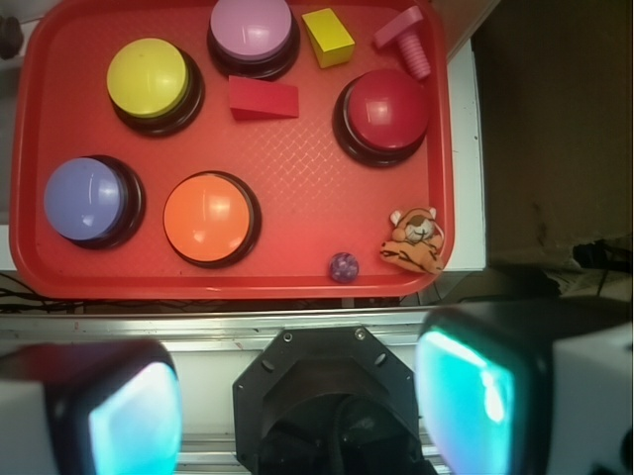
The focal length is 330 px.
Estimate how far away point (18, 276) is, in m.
0.29
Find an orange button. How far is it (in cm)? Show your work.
Pixel: (207, 218)
Edges: (190, 176), (233, 262)
Span in pixels = √((233 - 190)² + (262 - 176)²) = 96 px
Actual span ≈ 8.1 cm
Distance from the camera = focal length × actual span / span in pixels = 330 × 8.1 / 96 = 27.8 cm
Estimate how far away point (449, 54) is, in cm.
30.4
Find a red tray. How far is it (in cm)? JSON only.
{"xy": [298, 157], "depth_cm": 30.8}
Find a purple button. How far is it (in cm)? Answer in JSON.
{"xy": [85, 199], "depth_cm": 26.9}
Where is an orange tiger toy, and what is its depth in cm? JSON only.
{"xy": [413, 240], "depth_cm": 28.4}
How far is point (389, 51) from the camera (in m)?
0.31
